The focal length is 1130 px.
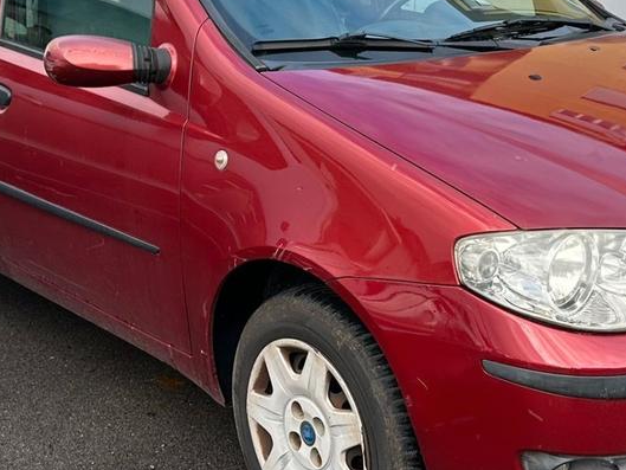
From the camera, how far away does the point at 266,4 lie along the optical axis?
10.4ft

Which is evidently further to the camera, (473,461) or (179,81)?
(179,81)

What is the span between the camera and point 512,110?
274cm

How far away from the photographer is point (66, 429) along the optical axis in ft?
12.2

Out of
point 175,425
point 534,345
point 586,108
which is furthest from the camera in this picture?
point 175,425

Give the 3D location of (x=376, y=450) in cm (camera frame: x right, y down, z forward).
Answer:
(15, 48, 258)

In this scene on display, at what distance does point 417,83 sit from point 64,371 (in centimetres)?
192

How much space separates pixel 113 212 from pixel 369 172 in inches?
40.0

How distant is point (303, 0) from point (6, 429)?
166 cm

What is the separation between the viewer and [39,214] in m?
3.64

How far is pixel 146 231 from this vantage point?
10.4 feet

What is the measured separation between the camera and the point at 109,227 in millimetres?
3312

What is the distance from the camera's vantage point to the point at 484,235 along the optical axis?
2356 millimetres

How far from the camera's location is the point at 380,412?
253 cm

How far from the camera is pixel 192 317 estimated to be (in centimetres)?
307

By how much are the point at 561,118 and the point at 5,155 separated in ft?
6.21

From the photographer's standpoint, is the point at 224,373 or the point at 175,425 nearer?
the point at 224,373

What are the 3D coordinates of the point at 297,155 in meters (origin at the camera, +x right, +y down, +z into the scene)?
(-0.04, -0.19, 2.69)

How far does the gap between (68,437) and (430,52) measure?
64.8 inches

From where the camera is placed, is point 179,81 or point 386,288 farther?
point 179,81

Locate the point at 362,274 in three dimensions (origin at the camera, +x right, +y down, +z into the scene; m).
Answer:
(0.11, 0.08, 2.50)

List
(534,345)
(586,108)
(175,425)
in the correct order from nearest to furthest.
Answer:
(534,345) < (586,108) < (175,425)

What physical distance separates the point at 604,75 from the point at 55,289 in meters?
1.87
